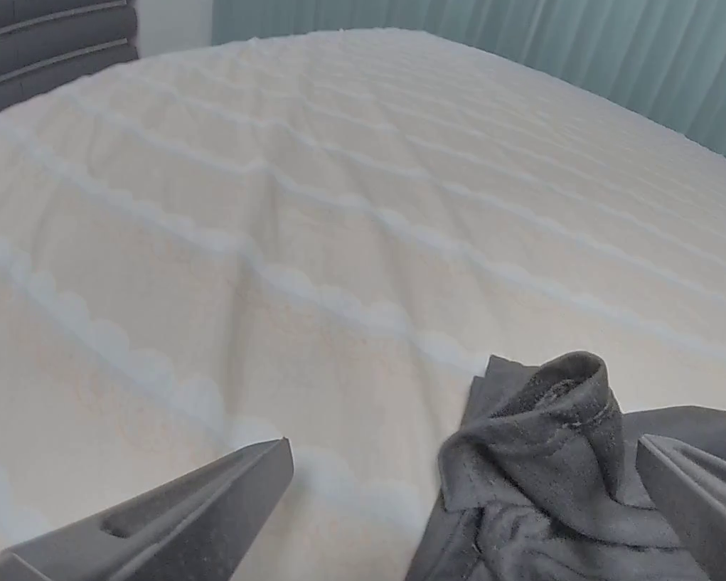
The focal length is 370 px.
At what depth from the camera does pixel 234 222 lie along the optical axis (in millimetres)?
209

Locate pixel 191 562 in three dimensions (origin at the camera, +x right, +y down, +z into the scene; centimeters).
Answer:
(-3.5, 5.0, 6.0)

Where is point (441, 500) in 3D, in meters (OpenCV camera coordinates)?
(0.025, 0.075, 0.119)

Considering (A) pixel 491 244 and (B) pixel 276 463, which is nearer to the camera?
(B) pixel 276 463

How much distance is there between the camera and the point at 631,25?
904 millimetres

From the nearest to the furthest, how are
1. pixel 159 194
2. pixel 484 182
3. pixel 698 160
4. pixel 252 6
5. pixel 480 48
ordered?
pixel 159 194
pixel 484 182
pixel 698 160
pixel 480 48
pixel 252 6

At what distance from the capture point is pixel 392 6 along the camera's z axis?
130.8cm

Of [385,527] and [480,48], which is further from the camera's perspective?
[480,48]

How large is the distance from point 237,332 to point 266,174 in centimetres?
12.9

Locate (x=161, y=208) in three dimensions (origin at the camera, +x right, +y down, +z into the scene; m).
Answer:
(-0.124, -0.047, 0.216)

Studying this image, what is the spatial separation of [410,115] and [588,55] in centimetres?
123.4

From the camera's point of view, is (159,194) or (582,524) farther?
(159,194)

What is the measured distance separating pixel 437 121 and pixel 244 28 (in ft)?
6.176

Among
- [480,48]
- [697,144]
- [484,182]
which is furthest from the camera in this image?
[480,48]

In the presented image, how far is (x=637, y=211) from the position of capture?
1.017 ft

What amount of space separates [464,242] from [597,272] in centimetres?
10.2

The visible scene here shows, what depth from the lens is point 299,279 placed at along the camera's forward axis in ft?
0.627

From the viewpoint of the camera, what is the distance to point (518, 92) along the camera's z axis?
61.1cm

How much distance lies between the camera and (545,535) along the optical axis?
9.9 centimetres

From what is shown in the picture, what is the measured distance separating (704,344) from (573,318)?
11.1 cm

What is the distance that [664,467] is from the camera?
0.210 feet

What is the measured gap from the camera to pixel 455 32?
1.255 m

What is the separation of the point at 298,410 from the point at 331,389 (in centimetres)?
1.6
